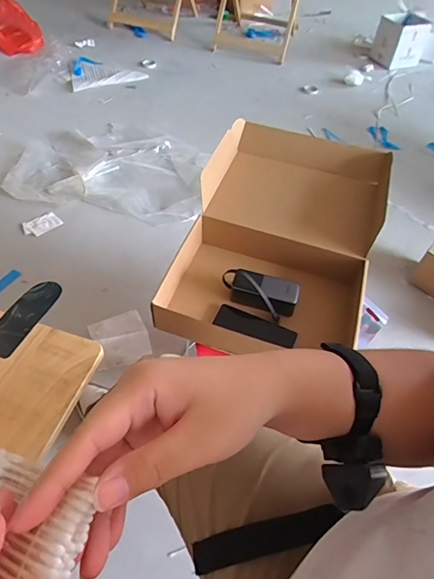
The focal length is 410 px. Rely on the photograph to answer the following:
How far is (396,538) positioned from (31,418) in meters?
0.499

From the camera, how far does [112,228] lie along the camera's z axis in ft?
5.326

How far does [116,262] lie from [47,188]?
0.541 m

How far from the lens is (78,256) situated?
4.892ft

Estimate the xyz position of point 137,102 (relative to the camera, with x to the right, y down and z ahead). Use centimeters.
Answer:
(-44.5, -104.9, 225.7)

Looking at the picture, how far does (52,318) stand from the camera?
1.343 meters

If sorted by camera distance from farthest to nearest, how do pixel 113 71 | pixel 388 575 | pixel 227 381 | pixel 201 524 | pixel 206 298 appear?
pixel 113 71 → pixel 206 298 → pixel 201 524 → pixel 388 575 → pixel 227 381

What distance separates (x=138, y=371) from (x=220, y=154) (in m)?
0.816

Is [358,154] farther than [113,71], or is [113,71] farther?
[113,71]

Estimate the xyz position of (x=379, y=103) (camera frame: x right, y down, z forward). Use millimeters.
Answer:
(811, -928, 2023)

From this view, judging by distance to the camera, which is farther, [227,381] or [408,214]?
[408,214]

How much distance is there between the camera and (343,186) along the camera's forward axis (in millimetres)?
946

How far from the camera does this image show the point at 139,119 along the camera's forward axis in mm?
2237

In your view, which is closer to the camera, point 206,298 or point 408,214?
point 206,298

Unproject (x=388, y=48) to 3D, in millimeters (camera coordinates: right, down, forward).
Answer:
(904, -1270, 2123)

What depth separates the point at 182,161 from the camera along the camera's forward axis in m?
1.871

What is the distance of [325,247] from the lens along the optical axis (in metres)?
0.903

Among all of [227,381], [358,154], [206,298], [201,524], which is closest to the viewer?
[227,381]

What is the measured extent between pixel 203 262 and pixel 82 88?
1996 millimetres

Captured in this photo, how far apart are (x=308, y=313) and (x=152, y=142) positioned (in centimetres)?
135.4

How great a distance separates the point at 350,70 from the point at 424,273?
1319 mm

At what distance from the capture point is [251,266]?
0.941 m

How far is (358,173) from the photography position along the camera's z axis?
104.0 centimetres
